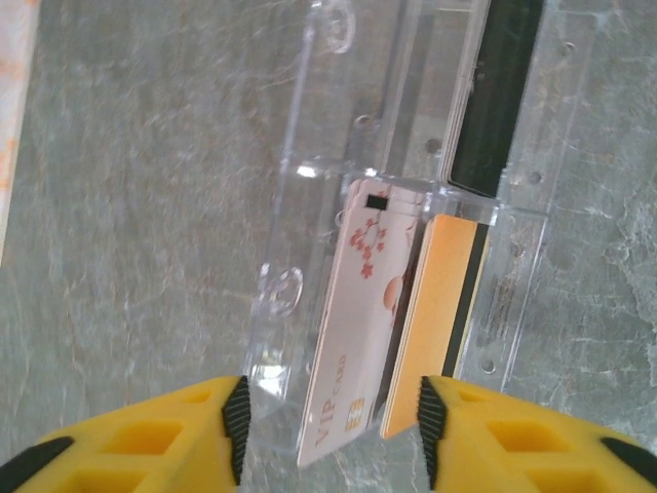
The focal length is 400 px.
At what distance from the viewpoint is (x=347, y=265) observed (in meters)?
0.123

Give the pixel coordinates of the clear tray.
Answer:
(298, 205)

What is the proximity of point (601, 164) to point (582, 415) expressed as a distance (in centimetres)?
12.3

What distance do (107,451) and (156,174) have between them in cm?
22.6

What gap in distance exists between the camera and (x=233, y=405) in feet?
0.271

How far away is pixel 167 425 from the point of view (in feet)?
0.229

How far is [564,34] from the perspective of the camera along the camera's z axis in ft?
0.628

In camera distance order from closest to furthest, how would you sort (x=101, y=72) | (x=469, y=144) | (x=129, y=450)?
(x=129, y=450) → (x=469, y=144) → (x=101, y=72)

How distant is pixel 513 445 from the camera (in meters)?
0.071

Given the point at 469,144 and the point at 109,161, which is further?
the point at 109,161

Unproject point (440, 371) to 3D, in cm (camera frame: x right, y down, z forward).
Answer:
(4.6, 5.5, 17.2)

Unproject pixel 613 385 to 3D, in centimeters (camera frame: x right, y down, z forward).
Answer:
(13.6, 6.9, 19.3)

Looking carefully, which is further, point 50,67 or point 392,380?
point 50,67

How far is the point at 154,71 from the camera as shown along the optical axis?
256 millimetres

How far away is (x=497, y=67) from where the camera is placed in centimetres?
14.5

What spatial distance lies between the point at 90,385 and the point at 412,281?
257 millimetres

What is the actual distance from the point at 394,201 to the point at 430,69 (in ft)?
0.367

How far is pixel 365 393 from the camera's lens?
0.477ft
